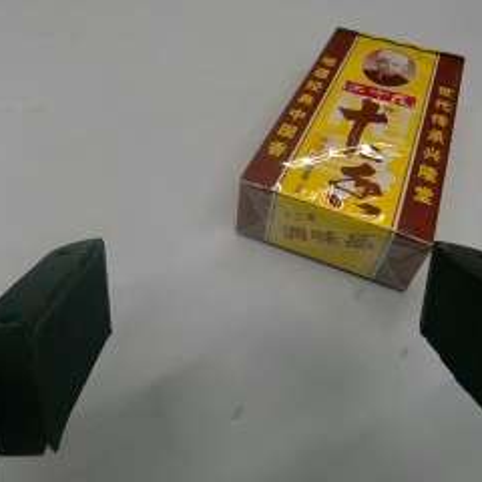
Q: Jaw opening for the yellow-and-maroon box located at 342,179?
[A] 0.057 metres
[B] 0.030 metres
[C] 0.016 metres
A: A
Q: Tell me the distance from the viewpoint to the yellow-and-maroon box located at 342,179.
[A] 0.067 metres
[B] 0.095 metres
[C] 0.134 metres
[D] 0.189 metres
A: C
